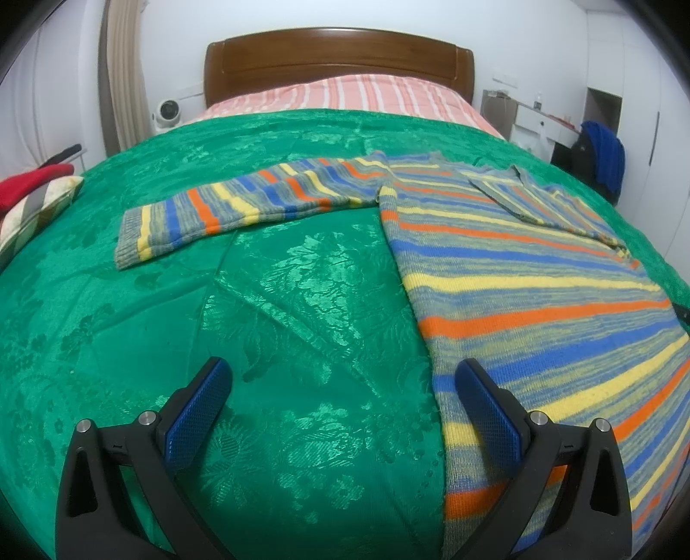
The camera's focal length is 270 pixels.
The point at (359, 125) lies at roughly 57.3 cm from the camera.
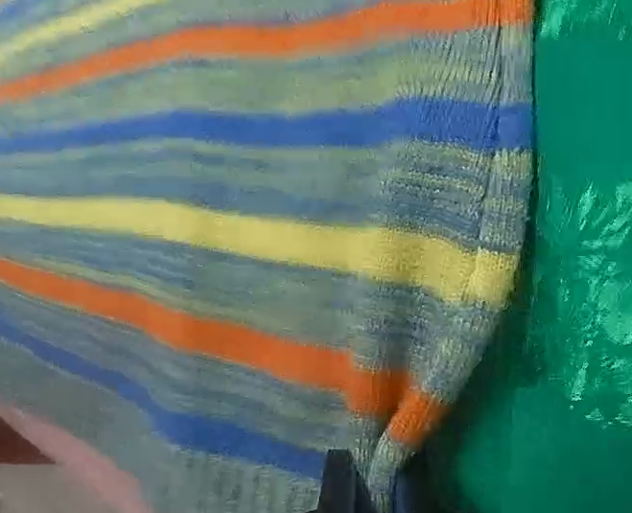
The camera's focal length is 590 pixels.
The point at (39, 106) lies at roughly 18.3 cm from the camera.
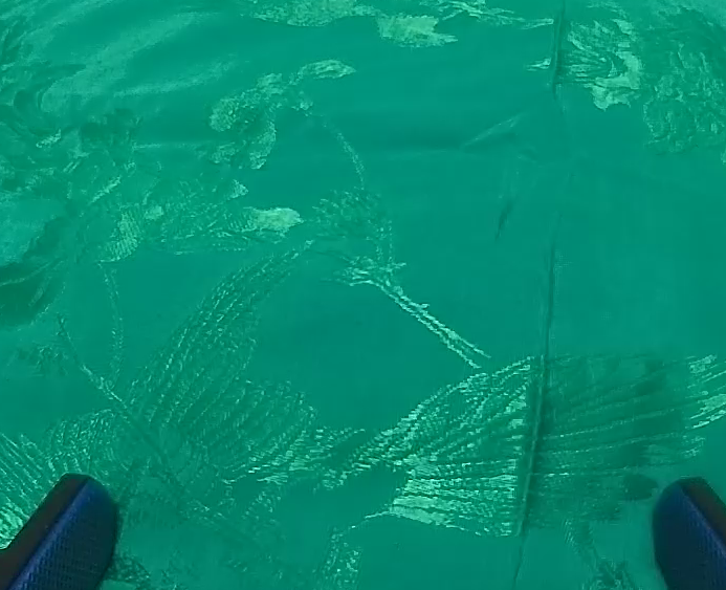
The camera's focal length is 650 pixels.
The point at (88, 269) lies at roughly 13.1 cm from the camera.
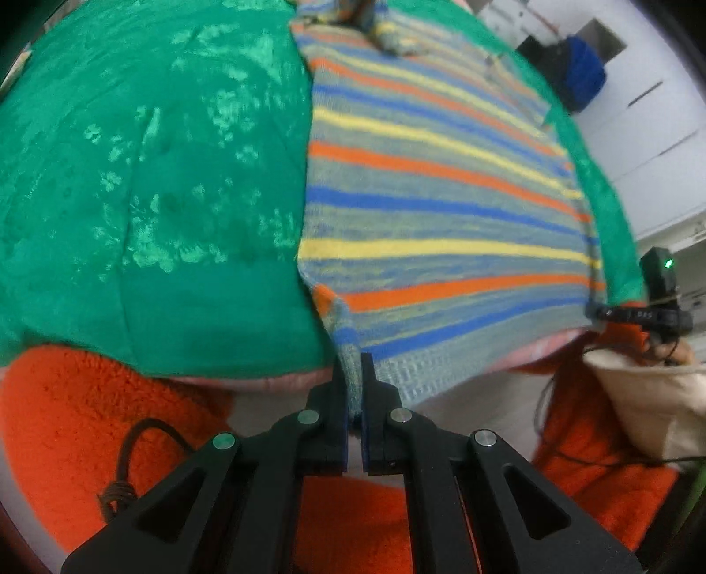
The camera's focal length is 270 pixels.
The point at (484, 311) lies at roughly 15.2 cm from the camera.
